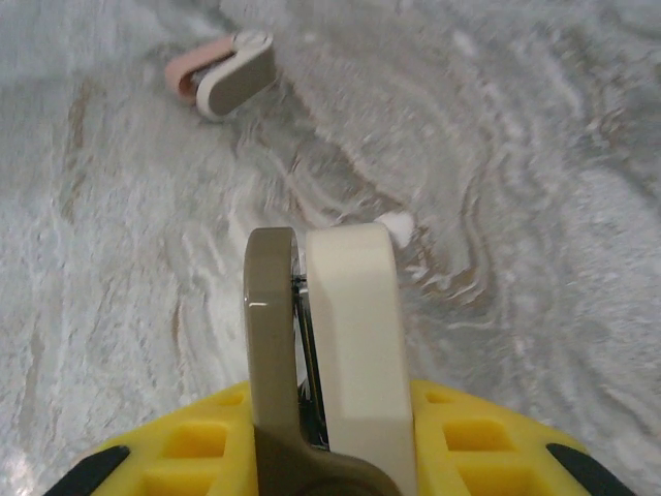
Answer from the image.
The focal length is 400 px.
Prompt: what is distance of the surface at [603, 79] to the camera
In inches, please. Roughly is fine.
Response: Depth: 11 inches.

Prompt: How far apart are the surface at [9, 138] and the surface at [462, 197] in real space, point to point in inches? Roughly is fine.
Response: My estimate is 10 inches.

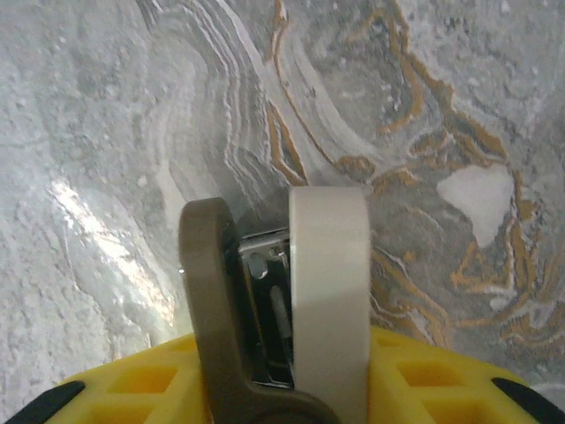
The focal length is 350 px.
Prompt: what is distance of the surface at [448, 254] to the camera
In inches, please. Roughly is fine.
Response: Depth: 4 inches.

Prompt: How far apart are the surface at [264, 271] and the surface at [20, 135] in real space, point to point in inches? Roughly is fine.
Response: My estimate is 3 inches.

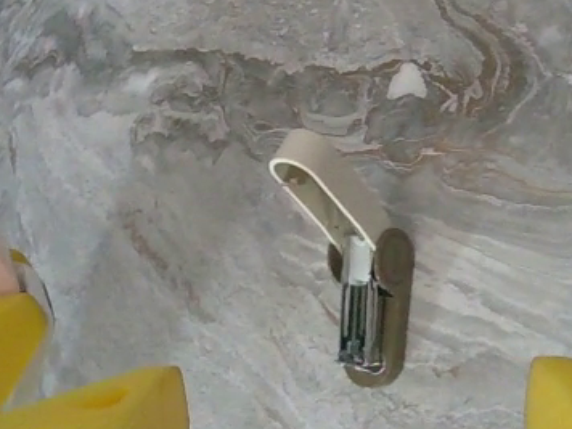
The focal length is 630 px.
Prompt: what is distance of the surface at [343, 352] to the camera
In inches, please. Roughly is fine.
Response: Depth: 10 inches.

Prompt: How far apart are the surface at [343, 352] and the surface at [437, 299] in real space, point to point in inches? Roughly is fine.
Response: My estimate is 2 inches.

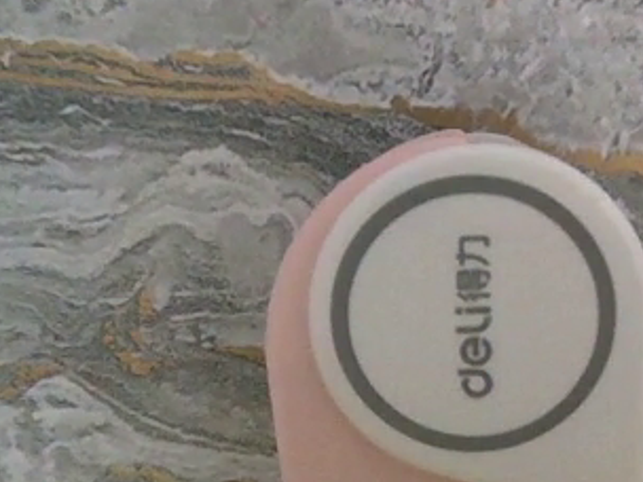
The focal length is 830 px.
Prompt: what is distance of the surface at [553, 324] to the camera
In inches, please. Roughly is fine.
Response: Depth: 2 inches.

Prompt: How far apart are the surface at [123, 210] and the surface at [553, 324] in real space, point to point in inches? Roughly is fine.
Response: My estimate is 2 inches.

